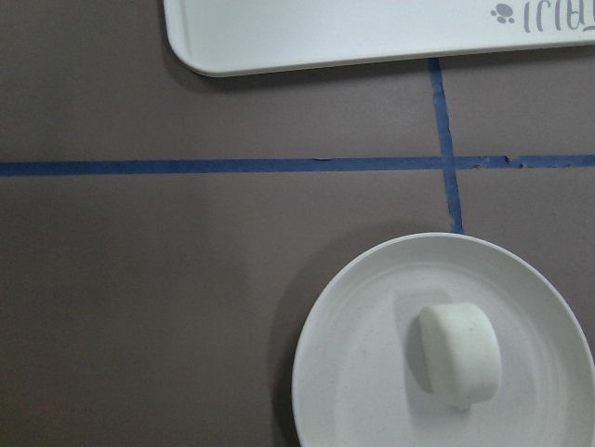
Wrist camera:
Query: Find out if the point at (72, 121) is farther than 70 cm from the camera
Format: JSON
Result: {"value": false}
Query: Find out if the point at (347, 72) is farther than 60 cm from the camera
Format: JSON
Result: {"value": false}
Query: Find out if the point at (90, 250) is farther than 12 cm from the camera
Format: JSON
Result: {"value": true}
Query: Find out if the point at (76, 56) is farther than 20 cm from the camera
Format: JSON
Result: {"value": true}
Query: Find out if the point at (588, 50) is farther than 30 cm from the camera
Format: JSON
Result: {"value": true}
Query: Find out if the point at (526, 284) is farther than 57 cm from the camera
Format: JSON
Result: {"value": false}
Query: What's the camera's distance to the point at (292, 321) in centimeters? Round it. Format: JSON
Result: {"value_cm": 30}
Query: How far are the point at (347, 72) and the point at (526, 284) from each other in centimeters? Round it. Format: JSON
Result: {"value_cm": 21}
